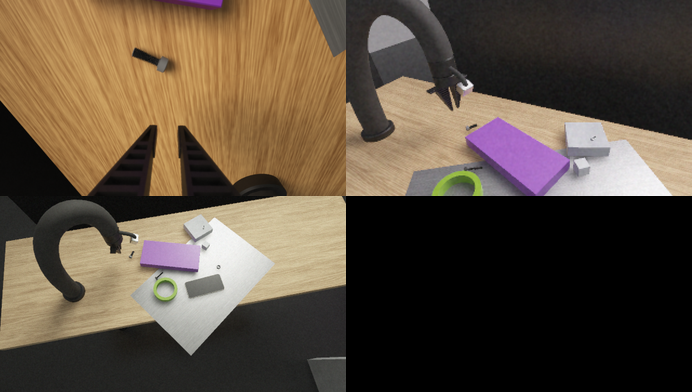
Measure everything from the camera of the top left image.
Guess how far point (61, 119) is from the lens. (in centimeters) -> 18.4 centimeters
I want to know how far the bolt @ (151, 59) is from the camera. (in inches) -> 5.5 inches
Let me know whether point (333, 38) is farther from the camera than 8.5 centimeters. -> yes
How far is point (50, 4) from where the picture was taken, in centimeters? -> 12.5 centimeters
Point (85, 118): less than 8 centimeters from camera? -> no
